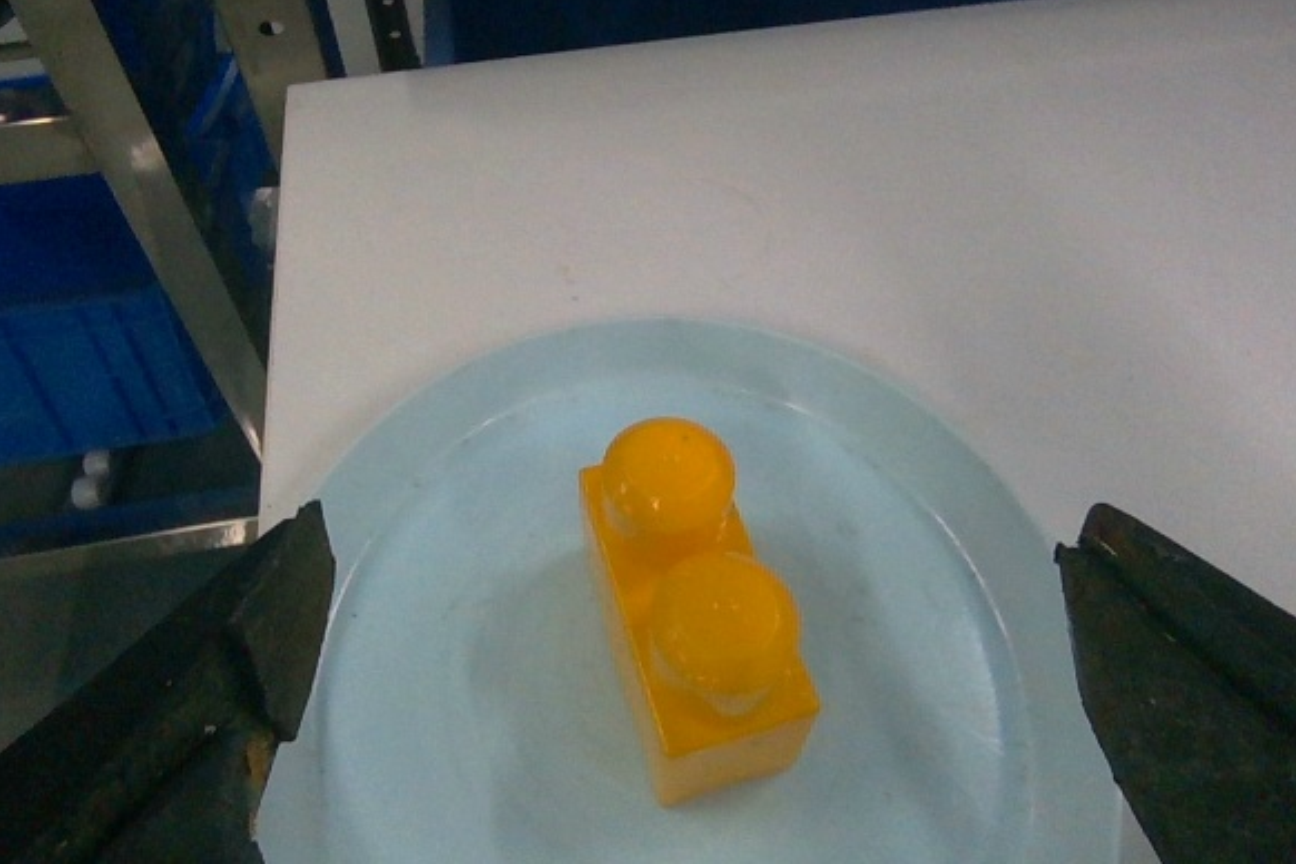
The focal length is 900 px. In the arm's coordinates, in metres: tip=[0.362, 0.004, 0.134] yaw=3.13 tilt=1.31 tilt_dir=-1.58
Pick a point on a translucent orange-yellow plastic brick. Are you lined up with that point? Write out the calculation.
Translucent orange-yellow plastic brick: at (698, 609)
Where the gripper would land, going straight down: (675, 792)
Offset right in the image ≈ 0.005 m
Offset up in the image ≈ 0.021 m
Image right, in the arm's axes = (cos(yaw), sin(yaw)) = (cos(3.13), sin(3.13)) = (-1.000, 0.012)
Image up, in the arm's axes = (-sin(yaw), cos(yaw)) = (-0.012, -1.000)
Move = offset right × image right + offset up × image up = 0.005 × (-1.000, 0.012) + 0.021 × (-0.012, -1.000) = (-0.005, -0.021) m
Target = tip + move = (0.362, 0.004) + (-0.005, -0.021) = (0.357, -0.017) m
Length of the move = √((-0.005)² + (-0.021)²) = 0.022 m
Lined up (within 0.02 m)? 0.022 ≥ 0.02, so no
